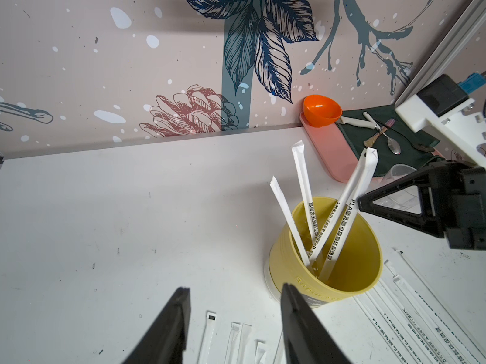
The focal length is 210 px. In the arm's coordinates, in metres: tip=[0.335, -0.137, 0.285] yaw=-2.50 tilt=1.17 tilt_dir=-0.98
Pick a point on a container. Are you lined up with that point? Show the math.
Container: at (354, 277)
Spot straight below the gripper: (215, 339)
Gap right in the image ≈ 0.176 m
Gap up in the image ≈ 0.056 m
Image right, in the arm's axes = (cos(yaw), sin(yaw)) = (cos(-2.50), sin(-2.50)) = (-0.801, -0.598)
Image up, in the arm's axes = (-sin(yaw), cos(yaw)) = (0.598, -0.801)
Move = gap right · image right + gap up · image up = 0.176 · (-0.801, -0.598) + 0.056 · (0.598, -0.801) = (-0.107, -0.150) m
Target = tip + move = (0.335, -0.137) + (-0.107, -0.150) = (0.228, -0.287) m
Length of the move = √((-0.107)² + (-0.150)²) = 0.184 m
Lined up (within 0.02 m)? 0.184 ≥ 0.02, so no
